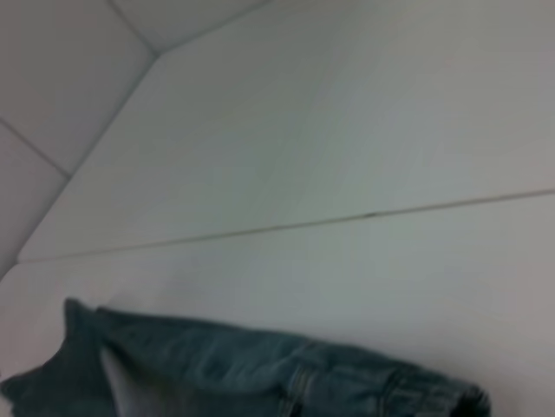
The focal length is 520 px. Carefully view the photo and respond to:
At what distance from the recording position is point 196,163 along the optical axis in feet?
2.441

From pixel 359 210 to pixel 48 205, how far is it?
72.4cm

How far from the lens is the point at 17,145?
0.953 metres

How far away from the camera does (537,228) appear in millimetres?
362

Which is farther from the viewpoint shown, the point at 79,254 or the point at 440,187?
the point at 79,254

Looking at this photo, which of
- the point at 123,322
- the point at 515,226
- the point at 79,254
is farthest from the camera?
the point at 79,254

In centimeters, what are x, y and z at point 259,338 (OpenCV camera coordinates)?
(-1.9, 10.3, 42.1)

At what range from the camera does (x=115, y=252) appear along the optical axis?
712 millimetres

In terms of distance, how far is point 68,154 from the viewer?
1.023 meters

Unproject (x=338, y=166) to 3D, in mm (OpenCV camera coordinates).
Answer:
(57, -45, 541)

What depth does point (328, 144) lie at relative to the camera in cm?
58.1

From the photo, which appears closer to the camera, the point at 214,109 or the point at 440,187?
the point at 440,187

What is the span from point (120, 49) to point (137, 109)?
0.157 metres

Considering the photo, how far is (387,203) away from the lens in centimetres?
46.2

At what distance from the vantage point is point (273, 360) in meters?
0.378

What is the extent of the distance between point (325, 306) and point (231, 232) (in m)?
0.184

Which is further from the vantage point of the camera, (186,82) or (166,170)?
(186,82)

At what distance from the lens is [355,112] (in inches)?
23.22

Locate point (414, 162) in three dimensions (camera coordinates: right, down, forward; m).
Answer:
(0.120, -0.043, 0.478)

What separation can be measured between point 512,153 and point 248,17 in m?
0.748

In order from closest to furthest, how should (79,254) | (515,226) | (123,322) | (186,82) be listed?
(515,226) < (123,322) < (79,254) < (186,82)

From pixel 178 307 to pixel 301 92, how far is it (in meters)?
0.328

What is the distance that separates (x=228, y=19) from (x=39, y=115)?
16.31 inches
